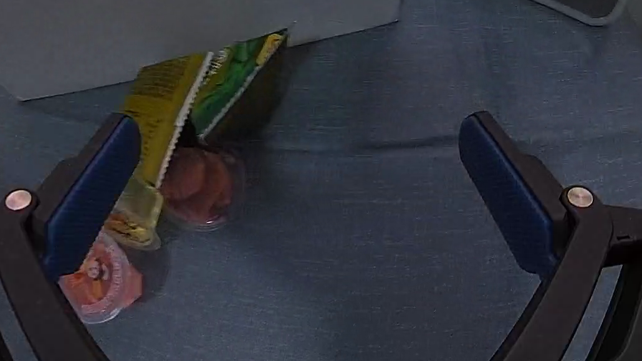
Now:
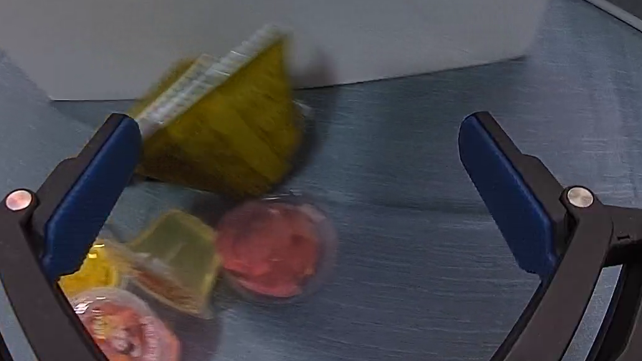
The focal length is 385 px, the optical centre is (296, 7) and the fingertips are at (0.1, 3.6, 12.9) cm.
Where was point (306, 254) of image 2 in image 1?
[224, 188]
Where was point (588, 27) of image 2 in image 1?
out of view
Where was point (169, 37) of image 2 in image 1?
[114, 40]
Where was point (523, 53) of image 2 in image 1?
[393, 19]
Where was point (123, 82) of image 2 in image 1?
[79, 77]
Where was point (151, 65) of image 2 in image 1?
[102, 63]
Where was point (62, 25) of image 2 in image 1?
[24, 37]
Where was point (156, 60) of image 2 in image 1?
[106, 58]
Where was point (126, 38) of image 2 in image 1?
[74, 41]
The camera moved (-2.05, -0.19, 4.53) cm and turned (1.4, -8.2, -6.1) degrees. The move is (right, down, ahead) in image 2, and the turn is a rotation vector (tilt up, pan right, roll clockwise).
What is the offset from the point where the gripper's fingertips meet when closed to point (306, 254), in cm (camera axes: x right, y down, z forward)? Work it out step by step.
Match in image 1: (224, 188)
Lens distortion: too large to triangulate
Depth ≈ 10.8 cm
Right of the camera ≈ 0.3 cm
Down from the camera ≈ 8.1 cm
Offset = (right, down, depth) − fingertips = (0.3, 8.1, 10.8) − (0.1, 3.6, 12.9) = (0.2, 4.5, -2.1) cm
Would the fingertips close on that exact spot? no
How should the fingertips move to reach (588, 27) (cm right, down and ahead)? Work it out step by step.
Match in image 1: out of view, so can't triangulate
Depth ≈ 15.2 cm
Right of the camera ≈ 14.6 cm
Down from the camera ≈ 1.0 cm
Offset = (right, down, depth) − fingertips = (14.6, 1.0, 15.2) − (0.1, 3.6, 12.9) = (14.5, -2.6, 2.3) cm
Would the fingertips close on that exact spot? no
